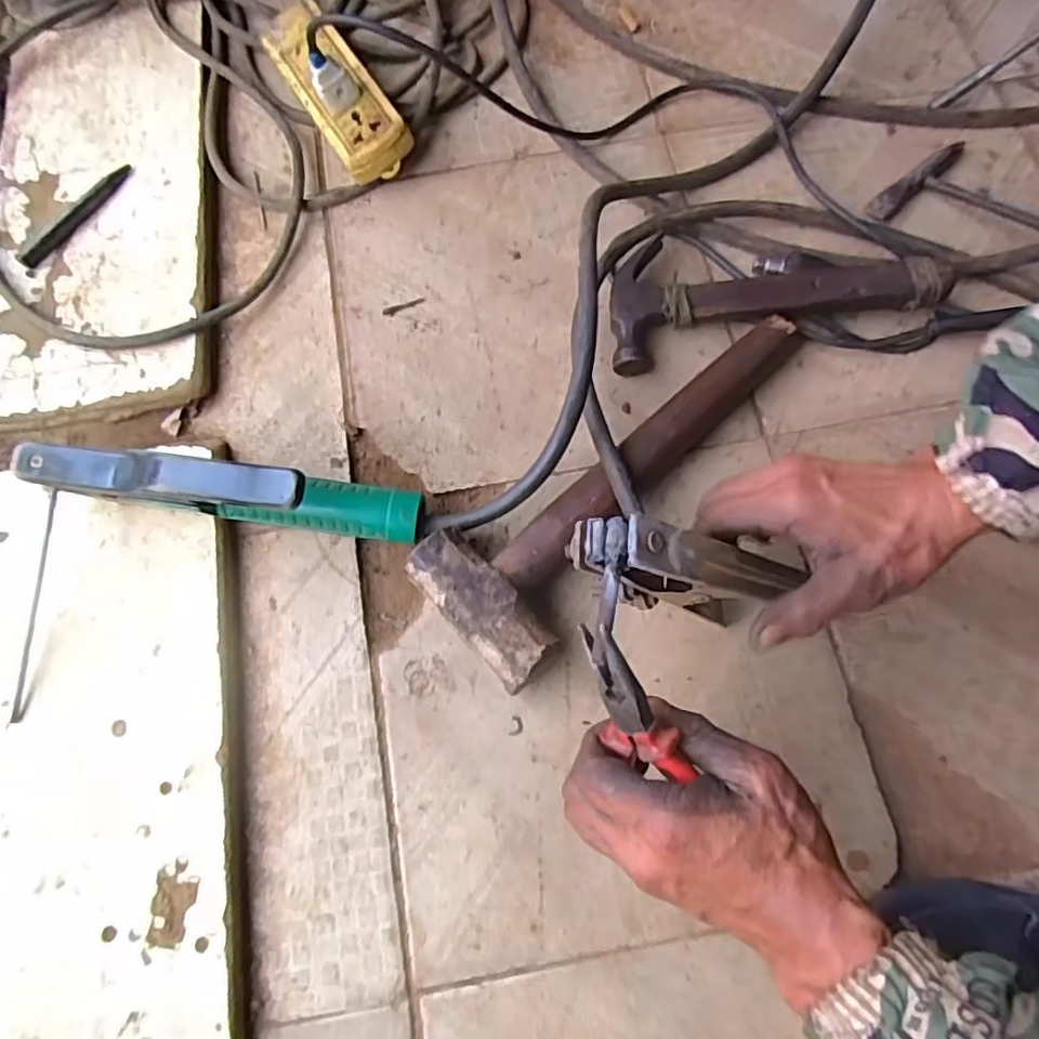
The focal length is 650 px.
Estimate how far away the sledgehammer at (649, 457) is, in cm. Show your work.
Opposite edges: (775, 316), (491, 669)
Physical span parallel to the image plane ≈ 31.2 cm
Span in pixels = √((775 - 491)² + (669 - 316)²) = 453 px
Distance = focal length × physical span / span in pixels = 650 × 31.2 / 453 = 44.8 cm
